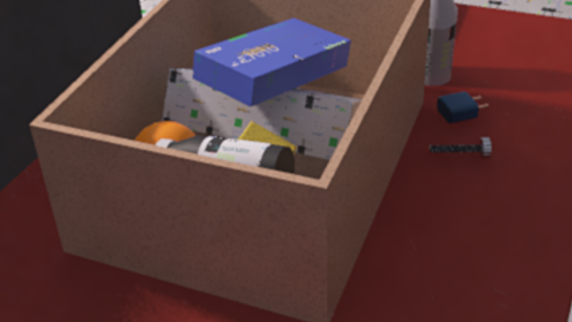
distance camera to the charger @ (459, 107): 100.2 centimeters
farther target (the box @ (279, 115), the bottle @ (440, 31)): the bottle
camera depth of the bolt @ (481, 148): 94.7 centimeters
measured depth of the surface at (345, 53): 89.9 centimeters
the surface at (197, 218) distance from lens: 73.6 centimeters
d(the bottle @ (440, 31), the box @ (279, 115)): 29.2 centimeters
